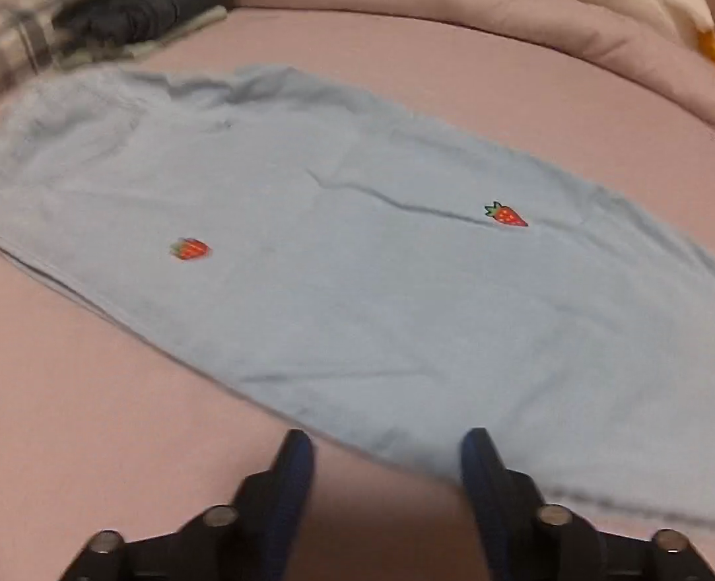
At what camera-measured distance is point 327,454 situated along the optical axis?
5.54 inches

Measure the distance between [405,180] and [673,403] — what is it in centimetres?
19.0

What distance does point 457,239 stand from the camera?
0.207 m

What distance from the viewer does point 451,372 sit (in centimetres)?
15.9

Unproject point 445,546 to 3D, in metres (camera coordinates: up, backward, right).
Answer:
(-0.087, -0.118, 0.029)

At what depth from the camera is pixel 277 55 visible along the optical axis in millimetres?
396

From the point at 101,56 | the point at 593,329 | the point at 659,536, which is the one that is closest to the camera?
the point at 659,536

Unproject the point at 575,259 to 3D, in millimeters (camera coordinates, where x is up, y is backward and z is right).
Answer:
(19, -200, 117)

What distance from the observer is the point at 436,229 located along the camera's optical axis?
211mm

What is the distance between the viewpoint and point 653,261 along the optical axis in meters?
0.200

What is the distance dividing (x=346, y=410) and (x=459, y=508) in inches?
2.18

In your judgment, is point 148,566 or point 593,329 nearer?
point 148,566

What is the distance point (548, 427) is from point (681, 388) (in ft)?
0.266

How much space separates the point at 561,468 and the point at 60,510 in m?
0.202

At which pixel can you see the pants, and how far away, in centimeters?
(393, 292), 18.4 centimeters

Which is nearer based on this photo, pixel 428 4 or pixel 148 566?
pixel 148 566

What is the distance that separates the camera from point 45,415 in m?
0.144

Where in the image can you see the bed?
(525, 94)

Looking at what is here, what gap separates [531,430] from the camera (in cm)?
14.1
